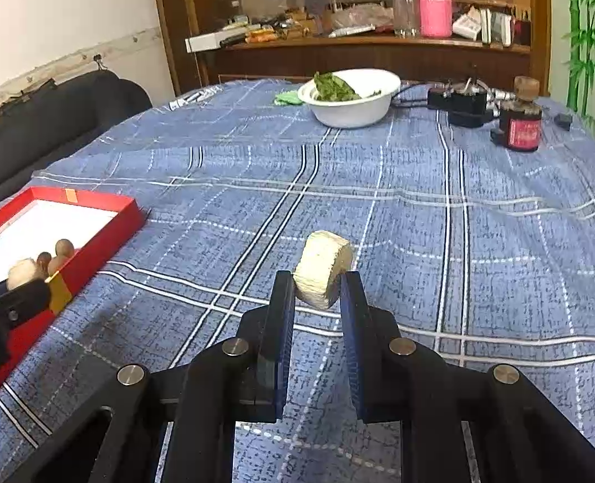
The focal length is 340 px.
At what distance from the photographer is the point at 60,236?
31.8 cm

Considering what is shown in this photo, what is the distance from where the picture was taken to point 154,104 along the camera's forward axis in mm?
1516

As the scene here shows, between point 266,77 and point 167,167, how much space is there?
2.338 ft

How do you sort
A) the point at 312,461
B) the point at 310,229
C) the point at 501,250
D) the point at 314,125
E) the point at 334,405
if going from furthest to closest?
1. the point at 314,125
2. the point at 310,229
3. the point at 501,250
4. the point at 334,405
5. the point at 312,461

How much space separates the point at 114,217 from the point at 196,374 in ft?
0.872

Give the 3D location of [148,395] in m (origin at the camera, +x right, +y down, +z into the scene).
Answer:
(-0.034, 0.036, 0.067)

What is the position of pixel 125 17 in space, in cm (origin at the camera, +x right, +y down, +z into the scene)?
(-88.3, -107.7, 126.6)

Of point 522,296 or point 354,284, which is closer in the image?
point 354,284

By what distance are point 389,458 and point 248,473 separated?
6.6cm

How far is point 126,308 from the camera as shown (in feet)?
0.766

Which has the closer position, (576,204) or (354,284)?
(354,284)

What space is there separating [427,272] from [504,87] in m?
0.663

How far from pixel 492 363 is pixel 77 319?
0.286 metres

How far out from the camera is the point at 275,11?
1.079m

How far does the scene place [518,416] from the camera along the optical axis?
5.2 cm

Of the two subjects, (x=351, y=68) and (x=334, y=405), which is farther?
(x=351, y=68)

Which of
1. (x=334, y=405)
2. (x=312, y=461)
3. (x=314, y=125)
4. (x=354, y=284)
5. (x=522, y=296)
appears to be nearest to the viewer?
(x=354, y=284)

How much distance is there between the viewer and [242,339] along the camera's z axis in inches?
3.25

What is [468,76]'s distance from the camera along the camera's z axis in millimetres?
650

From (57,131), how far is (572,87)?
1.733m

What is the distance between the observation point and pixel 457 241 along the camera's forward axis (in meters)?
0.243

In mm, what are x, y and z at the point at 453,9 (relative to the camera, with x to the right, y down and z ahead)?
(401, -590, 659)

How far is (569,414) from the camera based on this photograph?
118 millimetres
